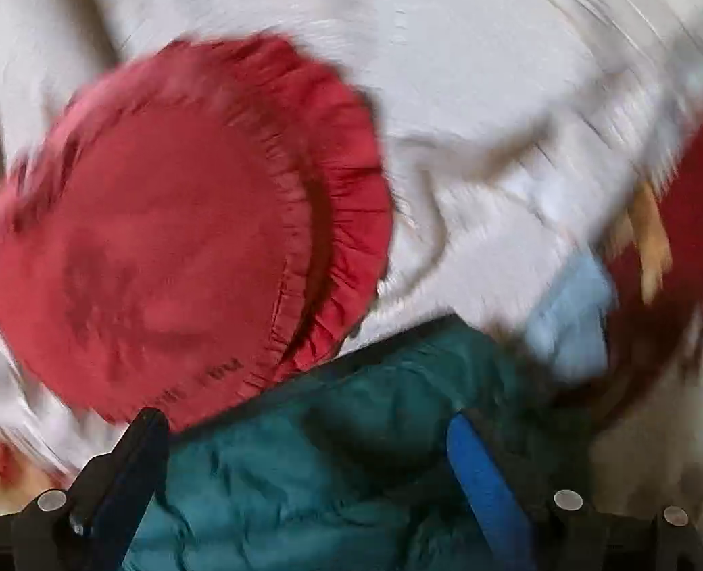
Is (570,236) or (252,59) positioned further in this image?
(252,59)

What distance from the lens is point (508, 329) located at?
0.25 m

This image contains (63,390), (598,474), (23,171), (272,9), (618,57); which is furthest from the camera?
(63,390)

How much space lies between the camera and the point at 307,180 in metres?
0.30

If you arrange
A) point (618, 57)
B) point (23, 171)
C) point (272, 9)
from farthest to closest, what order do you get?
point (272, 9), point (23, 171), point (618, 57)

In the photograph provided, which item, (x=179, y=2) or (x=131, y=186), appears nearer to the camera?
(x=131, y=186)

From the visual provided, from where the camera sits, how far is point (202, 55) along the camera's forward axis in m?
0.25

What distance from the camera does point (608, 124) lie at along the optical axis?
23.0 cm

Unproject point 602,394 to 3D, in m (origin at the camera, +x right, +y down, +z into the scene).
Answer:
(0.156, 0.064, 0.217)

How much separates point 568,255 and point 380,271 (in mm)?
151

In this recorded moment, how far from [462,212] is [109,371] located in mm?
332

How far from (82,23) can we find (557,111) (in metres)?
0.45

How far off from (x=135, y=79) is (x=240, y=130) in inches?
3.46

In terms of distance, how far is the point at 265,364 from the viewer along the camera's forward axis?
342 mm

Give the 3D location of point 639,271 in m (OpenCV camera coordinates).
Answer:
(0.215, -0.012, 0.255)

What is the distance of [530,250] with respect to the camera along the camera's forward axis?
0.831 feet

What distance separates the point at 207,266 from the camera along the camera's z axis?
295mm

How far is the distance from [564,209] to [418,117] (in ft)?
0.39

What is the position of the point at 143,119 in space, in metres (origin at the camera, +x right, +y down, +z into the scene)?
(-0.140, -0.117, 0.245)

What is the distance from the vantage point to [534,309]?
240 millimetres

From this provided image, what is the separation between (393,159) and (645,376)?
226 millimetres

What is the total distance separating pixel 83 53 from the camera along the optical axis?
0.32 meters
